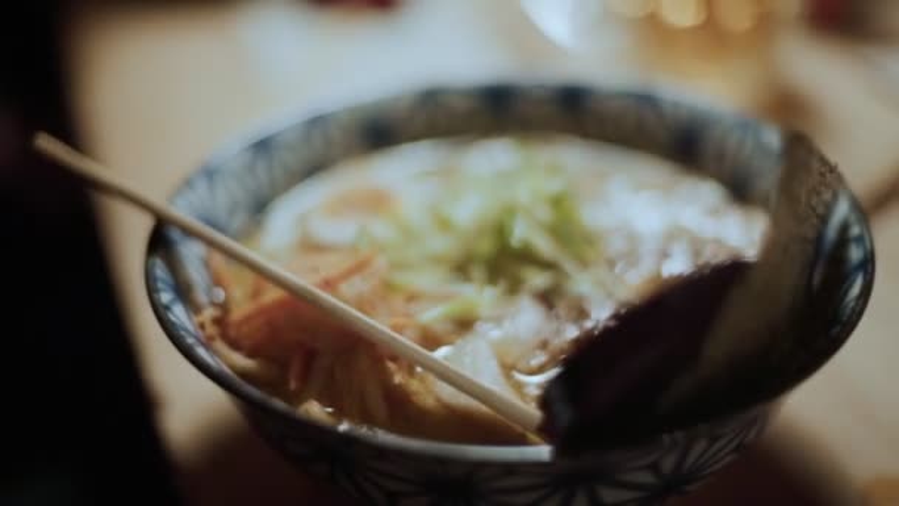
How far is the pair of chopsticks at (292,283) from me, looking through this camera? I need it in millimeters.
~415 mm

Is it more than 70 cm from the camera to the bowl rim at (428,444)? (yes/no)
no

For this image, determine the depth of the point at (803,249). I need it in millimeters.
~411 mm

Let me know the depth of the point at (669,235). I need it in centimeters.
~51.1 cm

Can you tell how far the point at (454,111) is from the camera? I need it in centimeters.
~57.0 cm

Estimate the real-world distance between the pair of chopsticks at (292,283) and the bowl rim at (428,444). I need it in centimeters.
~8.3 cm

